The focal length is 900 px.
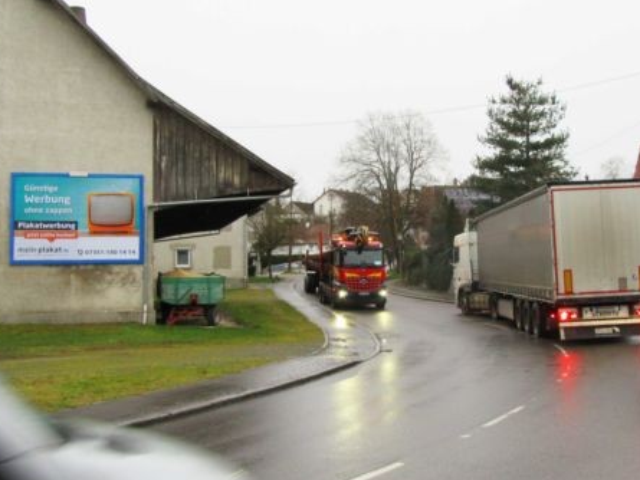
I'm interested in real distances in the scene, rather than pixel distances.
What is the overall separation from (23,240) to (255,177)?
6.68 meters

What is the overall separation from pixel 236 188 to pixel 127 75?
4461 millimetres

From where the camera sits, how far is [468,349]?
21.2m

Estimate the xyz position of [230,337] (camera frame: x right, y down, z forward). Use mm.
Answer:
(-2374, 2613, 24737)

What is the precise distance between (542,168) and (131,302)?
117ft

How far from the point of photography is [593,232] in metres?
21.3

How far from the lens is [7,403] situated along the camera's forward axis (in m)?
2.39

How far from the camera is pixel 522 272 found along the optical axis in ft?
83.0

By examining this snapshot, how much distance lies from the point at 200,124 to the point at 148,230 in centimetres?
350

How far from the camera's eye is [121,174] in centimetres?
2621

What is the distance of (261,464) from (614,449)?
3425 millimetres

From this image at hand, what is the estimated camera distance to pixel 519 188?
55.4 metres

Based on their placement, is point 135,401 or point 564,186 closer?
point 135,401

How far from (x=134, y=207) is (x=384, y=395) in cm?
1439

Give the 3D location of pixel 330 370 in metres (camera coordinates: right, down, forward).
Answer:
(0.21, 2.49, 17.36)

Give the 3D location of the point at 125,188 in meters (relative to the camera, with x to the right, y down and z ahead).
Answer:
(-5.45, -1.45, 26.18)

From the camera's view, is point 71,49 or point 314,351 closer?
point 314,351

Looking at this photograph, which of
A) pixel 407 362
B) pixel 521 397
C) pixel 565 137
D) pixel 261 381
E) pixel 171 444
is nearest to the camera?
pixel 171 444

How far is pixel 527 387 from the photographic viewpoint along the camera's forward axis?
13741 millimetres

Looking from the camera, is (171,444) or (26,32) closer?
(171,444)

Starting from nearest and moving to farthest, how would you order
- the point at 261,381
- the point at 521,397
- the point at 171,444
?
the point at 171,444 < the point at 521,397 < the point at 261,381

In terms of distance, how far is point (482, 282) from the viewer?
34.1 metres

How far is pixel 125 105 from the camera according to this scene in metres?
26.4
